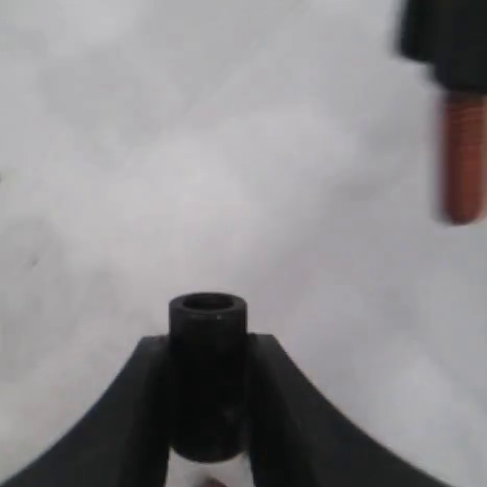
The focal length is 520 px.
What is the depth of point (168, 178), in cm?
33.9
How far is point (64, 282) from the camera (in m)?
0.284
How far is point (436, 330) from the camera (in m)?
0.383
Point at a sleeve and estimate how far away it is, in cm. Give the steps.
Pixel: (209, 390)
Endpoints: (208, 292), (208, 462)
Span in pixels = 462 - 292 = 170 px
Physical span ≈ 3.7 cm
Depth = focal length × physical span / span in pixels = 520 × 3.7 / 170 = 11.3 cm
